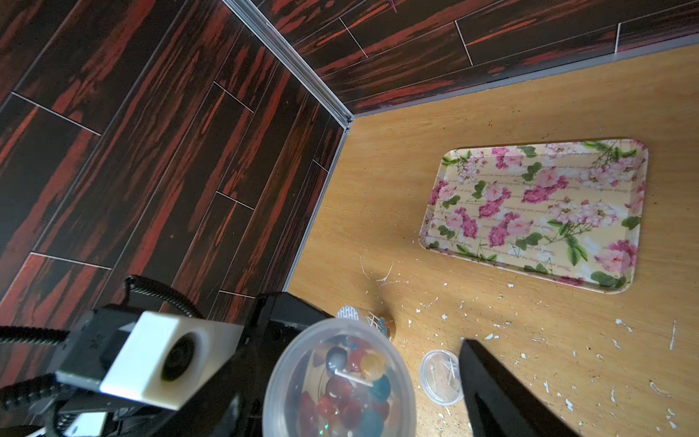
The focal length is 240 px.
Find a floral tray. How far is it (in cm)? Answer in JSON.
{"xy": [535, 210], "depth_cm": 39.6}
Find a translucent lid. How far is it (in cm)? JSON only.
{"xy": [440, 378], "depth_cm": 29.8}
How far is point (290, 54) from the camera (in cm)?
70.1
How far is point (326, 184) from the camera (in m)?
0.83
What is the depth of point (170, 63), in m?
0.54
